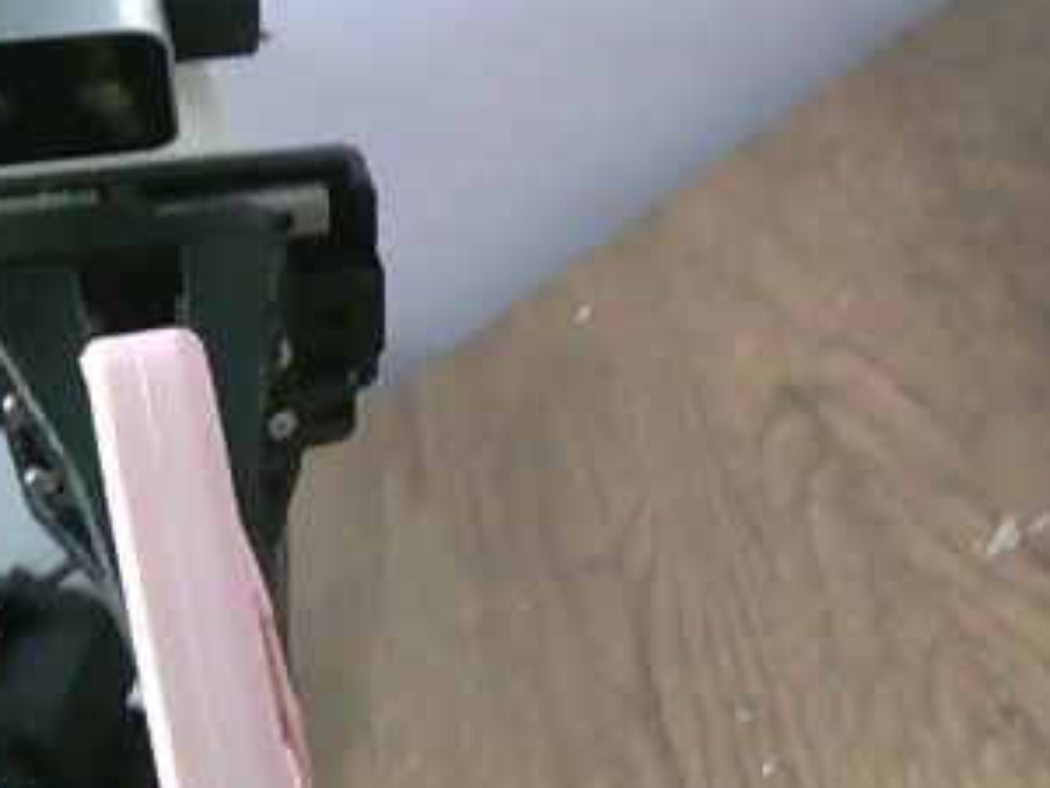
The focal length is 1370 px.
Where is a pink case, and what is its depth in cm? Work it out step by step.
Position in the image: (201, 621)
Opposite edges: (142, 689), (280, 662)
Span in the image = √((280 - 142)² + (689 - 662)²) = 141 px
True span ≈ 1.4 cm
Depth = focal length · true span / span in the image = 1370 · 1.4 / 141 = 13.6 cm
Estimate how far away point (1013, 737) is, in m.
0.431
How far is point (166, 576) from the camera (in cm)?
14.5
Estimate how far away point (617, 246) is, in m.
0.762
